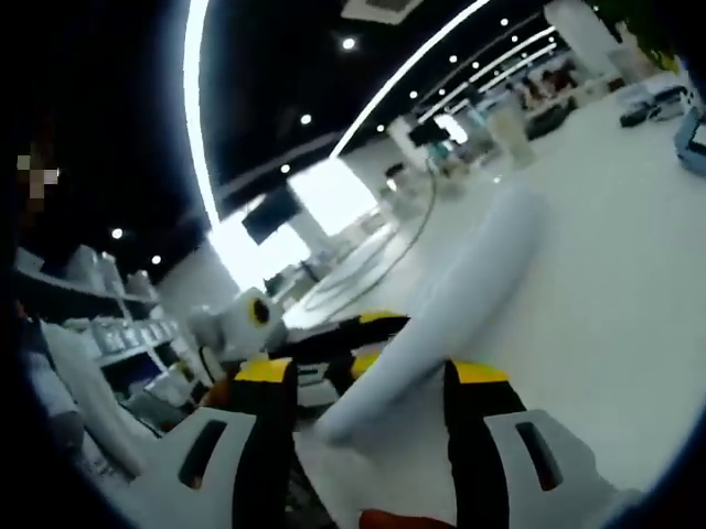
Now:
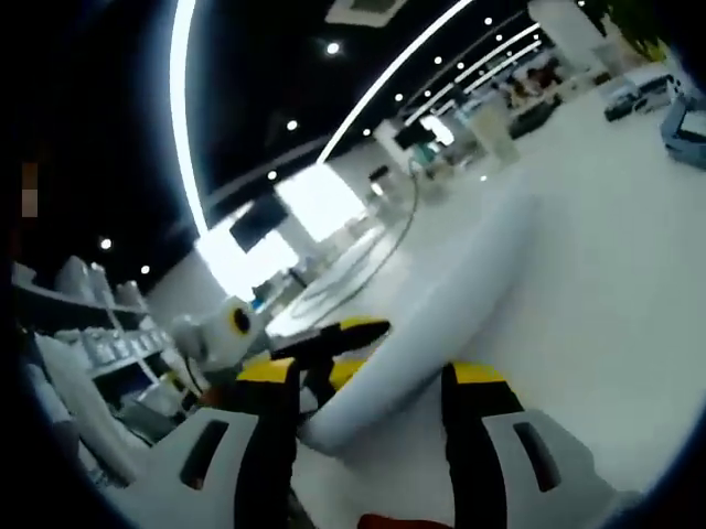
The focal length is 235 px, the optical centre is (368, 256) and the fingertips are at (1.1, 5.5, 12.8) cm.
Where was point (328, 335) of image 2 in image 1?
[346, 329]
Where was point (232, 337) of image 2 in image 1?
[250, 327]
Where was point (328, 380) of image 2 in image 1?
[349, 371]
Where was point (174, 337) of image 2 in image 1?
[190, 326]
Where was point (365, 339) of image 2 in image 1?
[384, 332]
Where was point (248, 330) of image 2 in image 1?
[267, 320]
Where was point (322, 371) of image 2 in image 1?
[344, 362]
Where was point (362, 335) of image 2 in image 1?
[383, 329]
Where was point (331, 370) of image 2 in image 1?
[353, 362]
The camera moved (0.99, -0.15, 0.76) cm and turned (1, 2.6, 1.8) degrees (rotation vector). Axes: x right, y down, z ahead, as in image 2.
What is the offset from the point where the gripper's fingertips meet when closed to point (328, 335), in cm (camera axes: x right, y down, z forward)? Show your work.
In image 1: (346, 329)
Lens distortion: too large to triangulate
Depth ≈ 22.3 cm
Right of the camera ≈ -4.0 cm
Down from the camera ≈ 7.9 cm
Offset = (right, down, depth) - fingertips = (-4.0, 7.9, 22.3) - (1.1, 5.5, 12.8) = (-5.1, 2.4, 9.5) cm
Would closing now pinch that exact spot? no
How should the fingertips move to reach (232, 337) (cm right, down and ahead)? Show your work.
In image 1: (250, 327)
Lens distortion: too large to triangulate
Depth ≈ 17.0 cm
Right of the camera ≈ -11.8 cm
Down from the camera ≈ 7.1 cm
Offset = (right, down, depth) - fingertips = (-11.8, 7.1, 17.0) - (1.1, 5.5, 12.8) = (-12.9, 1.6, 4.2) cm
Would closing now pinch that exact spot? no
